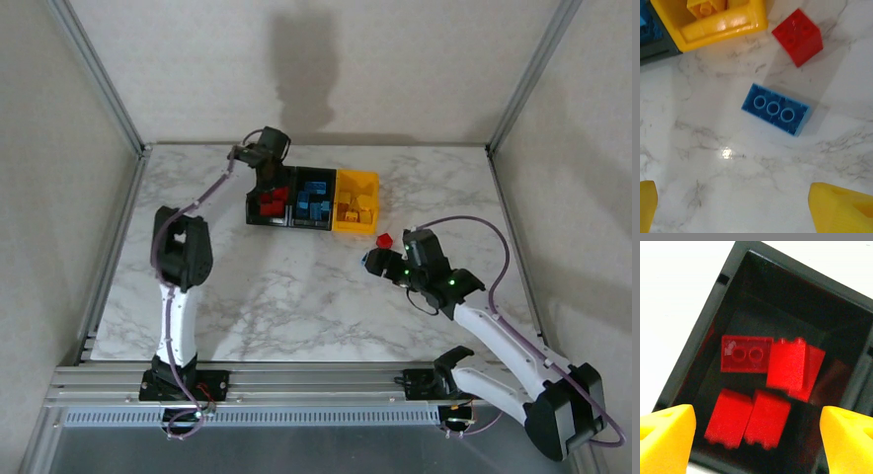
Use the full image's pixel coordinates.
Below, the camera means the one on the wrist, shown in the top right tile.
How far in the gripper's pointing direction does the red brick at (798, 36) lie beyond the fingertips? Reply in plain English.
I'd say 4.5 in.
The gripper must shift which way to line up with the yellow bin at (722, 24), left or right? Reply in plain English.
Left, as far as I can tell.
Lateral shift needed to align the end effector with the blue brick at (775, 108)? Reply in plain English.
1.7 in right or so.
In gripper-forward terms, how far away is the blue brick at (775, 108) from the tips? Reply in plain English.
Roughly 4.4 in.
